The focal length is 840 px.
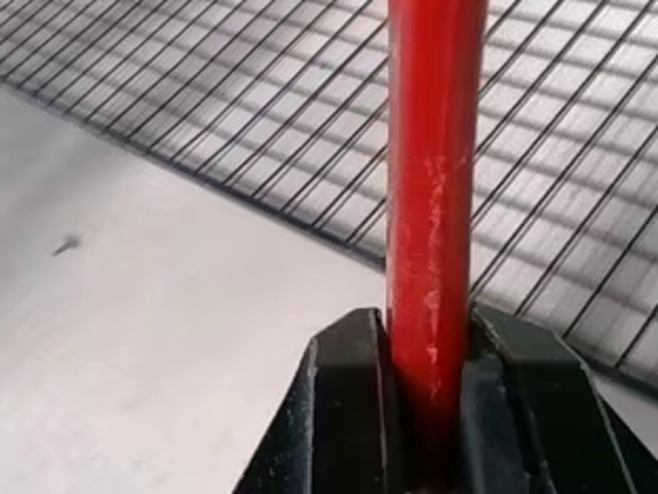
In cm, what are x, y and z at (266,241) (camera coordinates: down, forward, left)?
(-0.1, 22.6, 1.7)

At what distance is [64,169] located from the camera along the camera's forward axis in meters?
0.28

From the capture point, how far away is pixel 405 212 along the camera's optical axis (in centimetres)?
7.5

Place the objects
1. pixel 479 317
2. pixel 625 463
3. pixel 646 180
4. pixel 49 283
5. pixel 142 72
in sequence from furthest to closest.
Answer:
pixel 142 72 → pixel 49 283 → pixel 646 180 → pixel 479 317 → pixel 625 463

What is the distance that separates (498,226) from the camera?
0.663 ft

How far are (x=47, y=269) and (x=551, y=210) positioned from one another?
0.15m

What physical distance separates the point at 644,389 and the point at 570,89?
9.1cm

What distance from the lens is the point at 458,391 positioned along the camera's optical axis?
0.267 ft

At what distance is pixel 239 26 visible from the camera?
0.29 meters

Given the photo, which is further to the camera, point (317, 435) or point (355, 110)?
point (355, 110)

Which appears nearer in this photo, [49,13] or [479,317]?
[479,317]

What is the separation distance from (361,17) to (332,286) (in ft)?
0.35

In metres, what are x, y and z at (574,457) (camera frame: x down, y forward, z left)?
(0.017, 0.067, -0.020)

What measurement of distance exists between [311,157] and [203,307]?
0.06 m

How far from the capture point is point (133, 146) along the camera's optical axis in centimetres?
26.9

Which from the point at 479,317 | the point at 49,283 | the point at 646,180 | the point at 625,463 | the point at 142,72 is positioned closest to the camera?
the point at 625,463

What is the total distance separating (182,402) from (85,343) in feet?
0.13

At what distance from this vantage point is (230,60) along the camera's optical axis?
284mm

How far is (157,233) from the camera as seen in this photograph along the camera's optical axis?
0.799ft

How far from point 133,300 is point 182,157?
0.176 ft

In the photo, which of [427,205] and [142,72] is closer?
[427,205]

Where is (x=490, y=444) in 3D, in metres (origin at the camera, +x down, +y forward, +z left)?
(0.017, 0.071, -0.014)

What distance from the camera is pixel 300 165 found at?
240 millimetres
